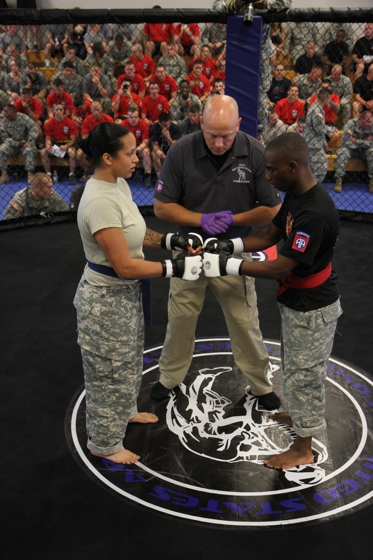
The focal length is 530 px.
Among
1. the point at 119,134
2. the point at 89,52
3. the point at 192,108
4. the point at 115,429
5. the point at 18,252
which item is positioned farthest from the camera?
the point at 89,52

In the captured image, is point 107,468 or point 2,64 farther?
point 2,64

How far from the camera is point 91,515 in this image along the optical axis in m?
2.14

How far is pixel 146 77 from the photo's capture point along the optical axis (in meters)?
6.87

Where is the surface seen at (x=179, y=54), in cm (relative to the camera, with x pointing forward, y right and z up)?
(719, -10, 305)

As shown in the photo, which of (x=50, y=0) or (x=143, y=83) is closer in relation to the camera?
(x=143, y=83)

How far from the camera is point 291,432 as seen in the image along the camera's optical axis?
262 cm

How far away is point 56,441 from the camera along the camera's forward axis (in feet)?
8.38

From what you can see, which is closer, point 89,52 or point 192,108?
point 192,108

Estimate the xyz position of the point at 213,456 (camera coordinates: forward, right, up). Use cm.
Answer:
(247, 13, -82)

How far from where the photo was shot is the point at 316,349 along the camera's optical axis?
2.21m

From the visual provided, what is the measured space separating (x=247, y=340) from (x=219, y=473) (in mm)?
684

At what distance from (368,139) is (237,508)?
16.5ft

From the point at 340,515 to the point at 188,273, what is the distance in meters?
1.15

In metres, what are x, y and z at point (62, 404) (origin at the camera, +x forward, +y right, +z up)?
(2.80, -0.66, -0.66)

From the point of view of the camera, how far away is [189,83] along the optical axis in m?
6.41

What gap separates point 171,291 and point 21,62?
18.5ft

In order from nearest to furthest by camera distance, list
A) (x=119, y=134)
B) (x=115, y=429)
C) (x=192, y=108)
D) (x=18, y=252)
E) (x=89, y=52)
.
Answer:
(x=119, y=134)
(x=115, y=429)
(x=18, y=252)
(x=192, y=108)
(x=89, y=52)

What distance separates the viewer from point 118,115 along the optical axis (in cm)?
657

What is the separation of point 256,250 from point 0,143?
16.0ft

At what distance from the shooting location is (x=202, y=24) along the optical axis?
782 cm

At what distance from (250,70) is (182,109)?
8.66 ft

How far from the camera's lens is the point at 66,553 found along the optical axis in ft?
6.50
